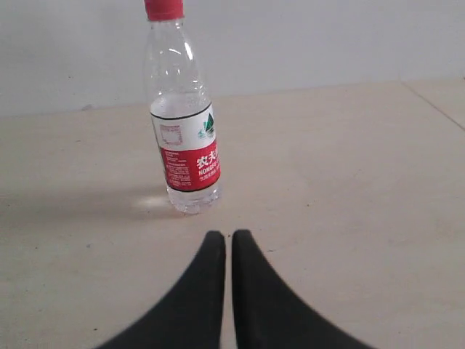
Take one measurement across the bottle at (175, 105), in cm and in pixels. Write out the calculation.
Actual span ≈ 6.0 cm
Edge pixels: (150, 111), (209, 98)
Span in pixels = √((209 - 150)² + (111 - 98)²) = 60 px
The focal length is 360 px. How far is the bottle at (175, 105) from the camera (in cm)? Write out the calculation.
Depth = focal length · actual span / span in pixels = 360 · 6.0 / 60 = 36.0 cm
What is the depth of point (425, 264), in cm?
33.9
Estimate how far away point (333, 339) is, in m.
0.061
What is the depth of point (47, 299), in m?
0.333
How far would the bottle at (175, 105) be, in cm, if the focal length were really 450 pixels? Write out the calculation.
Depth = focal length · actual span / span in pixels = 450 · 6.0 / 60 = 45.0 cm
